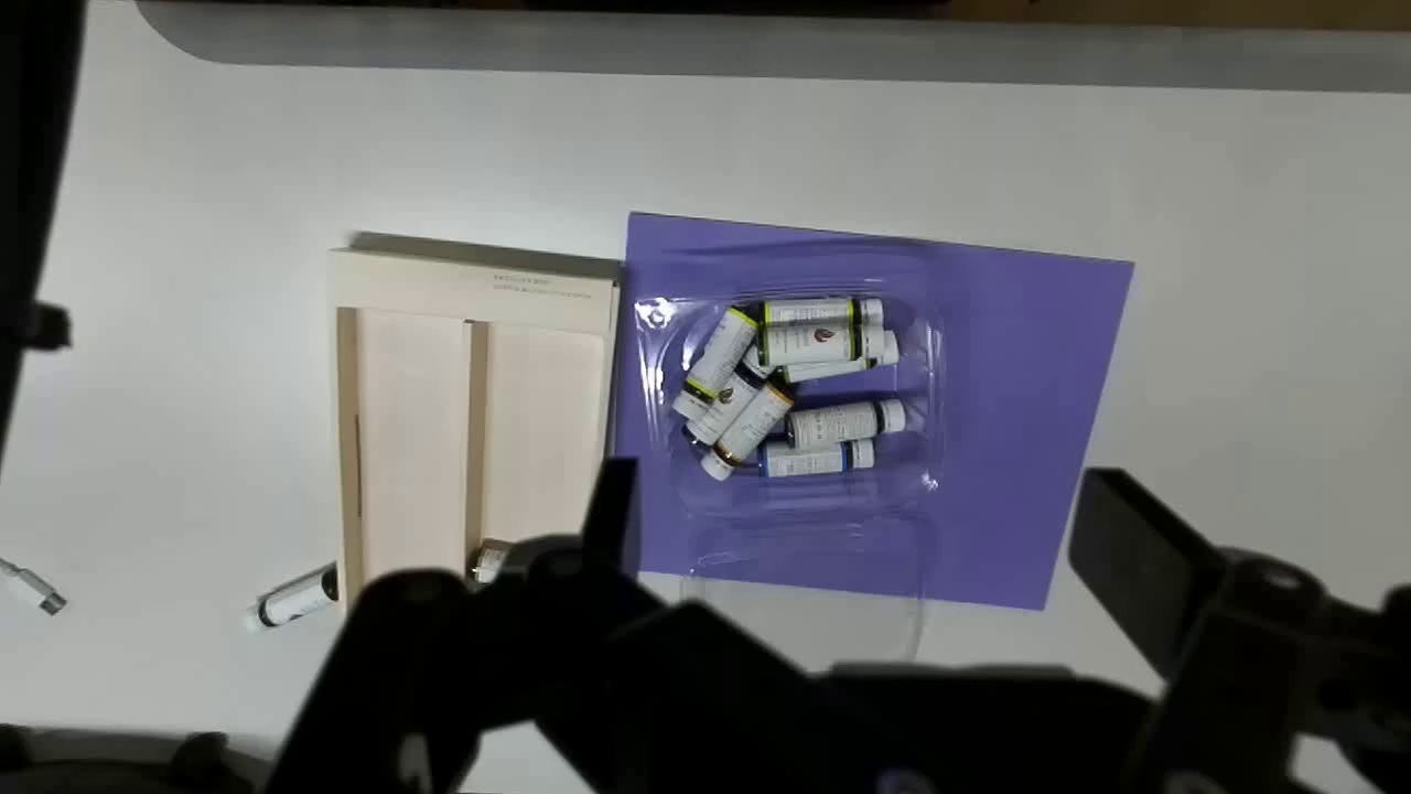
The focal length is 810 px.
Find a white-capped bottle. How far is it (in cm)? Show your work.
Location: (860, 420)
Edges: (786, 432), (904, 414)
Size in pixels = √((904 − 786)² + (432 − 414)²) = 119 px
Real size ≈ 8.1 cm
Distance from the camera = focal length × real size ÷ size in pixels = 810 × 8.1 ÷ 119 = 55.1 cm
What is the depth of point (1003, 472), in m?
0.578
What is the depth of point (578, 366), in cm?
55.0
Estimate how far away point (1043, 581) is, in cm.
60.9
